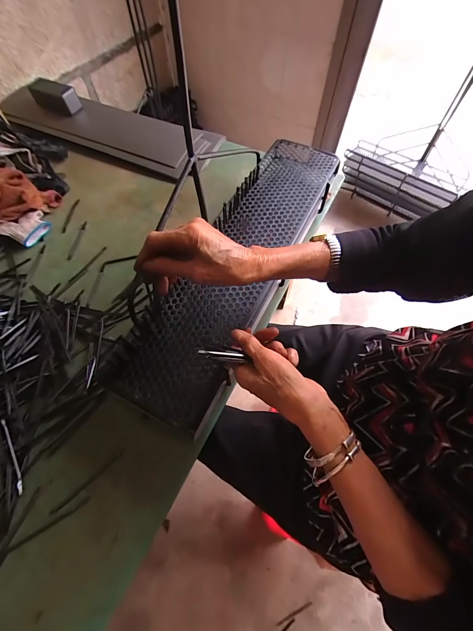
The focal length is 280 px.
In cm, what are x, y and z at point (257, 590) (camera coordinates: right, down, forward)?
(6.0, 77.5, 79.3)

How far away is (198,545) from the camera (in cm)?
83.9

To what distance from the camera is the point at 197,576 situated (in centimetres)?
80.6

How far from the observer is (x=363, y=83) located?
3.733 feet

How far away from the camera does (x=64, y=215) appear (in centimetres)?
64.9

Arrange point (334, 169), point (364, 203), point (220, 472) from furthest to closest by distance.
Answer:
point (364, 203) > point (334, 169) > point (220, 472)

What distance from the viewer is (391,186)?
1.346 m

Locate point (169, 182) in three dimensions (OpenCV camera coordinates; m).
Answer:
(-0.168, -0.333, 0.706)

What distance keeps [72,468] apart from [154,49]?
174.0 centimetres

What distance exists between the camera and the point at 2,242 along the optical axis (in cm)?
60.2

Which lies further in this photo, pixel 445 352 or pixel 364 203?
pixel 364 203

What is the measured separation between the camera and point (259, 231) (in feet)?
1.624

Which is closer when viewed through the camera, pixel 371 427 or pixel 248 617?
pixel 371 427

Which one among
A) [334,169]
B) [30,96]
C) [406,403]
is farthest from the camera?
[30,96]

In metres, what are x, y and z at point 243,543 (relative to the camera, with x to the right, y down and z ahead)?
(0.021, 0.684, 0.843)

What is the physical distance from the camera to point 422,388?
29.0cm

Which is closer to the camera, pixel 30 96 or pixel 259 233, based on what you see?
pixel 259 233

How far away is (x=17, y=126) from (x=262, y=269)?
0.931m

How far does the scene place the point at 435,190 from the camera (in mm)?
1240

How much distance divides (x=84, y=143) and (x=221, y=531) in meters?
1.191

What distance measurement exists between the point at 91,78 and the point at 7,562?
1.538 meters

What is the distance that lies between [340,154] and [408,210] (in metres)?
0.440

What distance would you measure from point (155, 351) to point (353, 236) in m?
0.311
